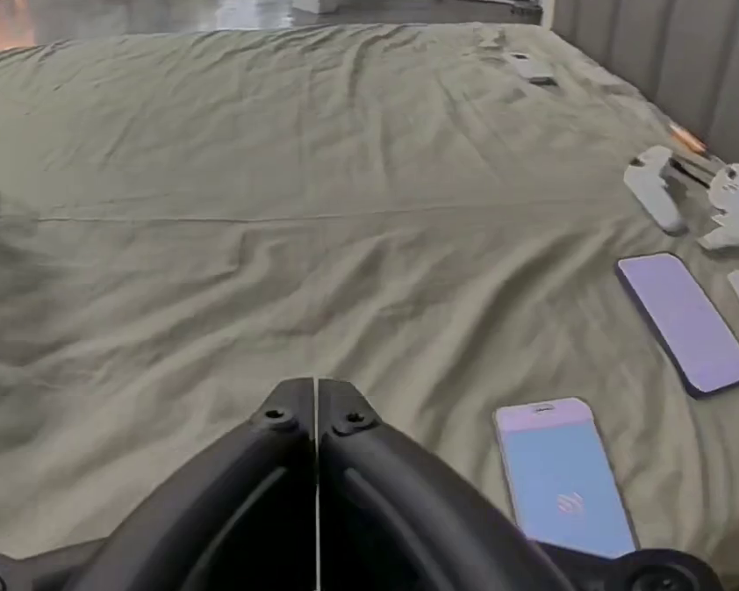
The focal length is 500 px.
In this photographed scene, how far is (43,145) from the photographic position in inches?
23.07

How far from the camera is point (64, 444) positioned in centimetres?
30.2

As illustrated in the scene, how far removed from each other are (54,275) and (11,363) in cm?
10.8

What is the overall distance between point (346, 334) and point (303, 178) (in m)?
0.234

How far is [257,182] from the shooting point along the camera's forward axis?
0.548 m

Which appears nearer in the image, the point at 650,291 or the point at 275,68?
the point at 650,291

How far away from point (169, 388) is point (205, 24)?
10.704ft

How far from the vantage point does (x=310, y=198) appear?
0.529 metres

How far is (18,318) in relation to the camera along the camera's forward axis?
0.372 metres

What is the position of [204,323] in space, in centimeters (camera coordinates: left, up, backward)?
(13.3, -2.7, -39.7)

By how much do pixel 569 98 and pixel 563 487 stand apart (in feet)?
2.173

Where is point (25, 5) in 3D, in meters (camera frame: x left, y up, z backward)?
(3.599, 2.824, -3.678)

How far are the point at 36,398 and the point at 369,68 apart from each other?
0.751m

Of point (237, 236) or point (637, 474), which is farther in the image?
point (237, 236)

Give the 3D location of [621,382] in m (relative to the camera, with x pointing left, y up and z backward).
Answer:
(-0.198, -0.077, -0.367)

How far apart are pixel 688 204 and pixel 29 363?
0.716 m

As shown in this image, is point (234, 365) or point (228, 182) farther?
point (228, 182)

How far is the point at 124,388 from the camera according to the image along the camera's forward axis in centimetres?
34.2

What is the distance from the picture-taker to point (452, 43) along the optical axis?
0.959 metres

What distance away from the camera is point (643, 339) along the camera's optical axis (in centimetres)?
39.8

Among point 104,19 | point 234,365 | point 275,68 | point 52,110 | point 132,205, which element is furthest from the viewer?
point 104,19

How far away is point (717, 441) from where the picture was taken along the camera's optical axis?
0.322m

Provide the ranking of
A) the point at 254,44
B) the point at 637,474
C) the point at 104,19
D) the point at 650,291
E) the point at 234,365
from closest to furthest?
the point at 637,474 → the point at 234,365 → the point at 650,291 → the point at 254,44 → the point at 104,19
